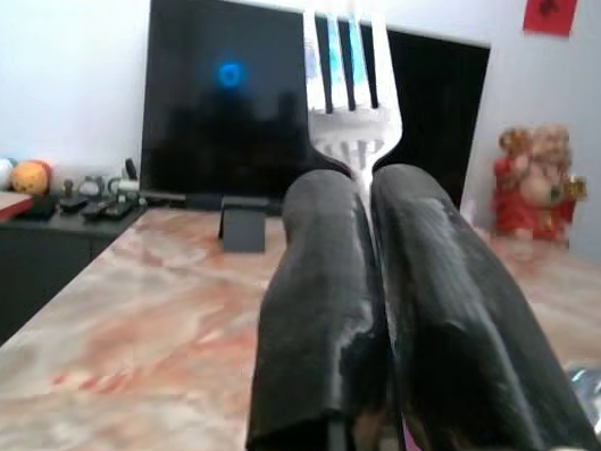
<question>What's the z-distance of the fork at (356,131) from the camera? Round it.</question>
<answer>Depth: 11 centimetres.</answer>
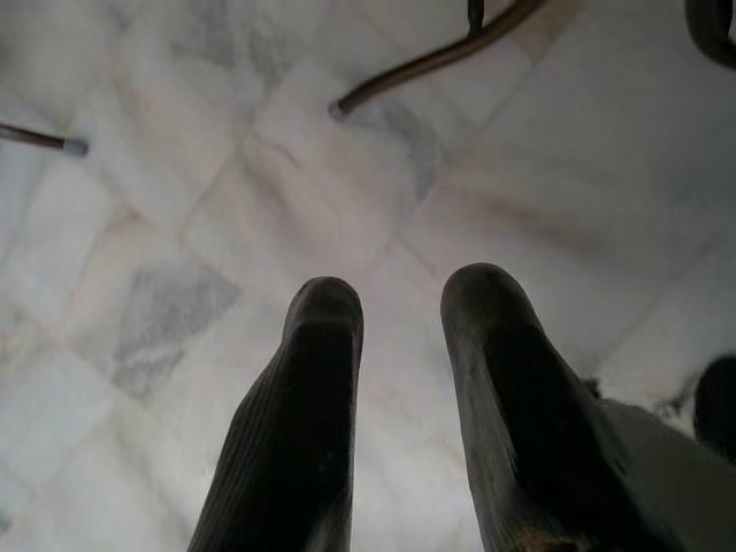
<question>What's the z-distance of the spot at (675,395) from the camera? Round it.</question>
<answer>Depth: 57 centimetres.</answer>
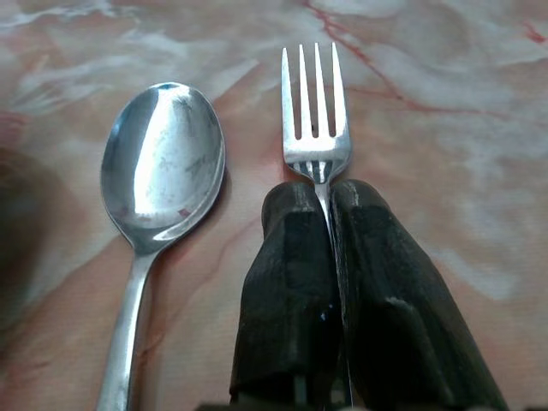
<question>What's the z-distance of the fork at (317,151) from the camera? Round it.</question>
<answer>Depth: 13 centimetres.</answer>
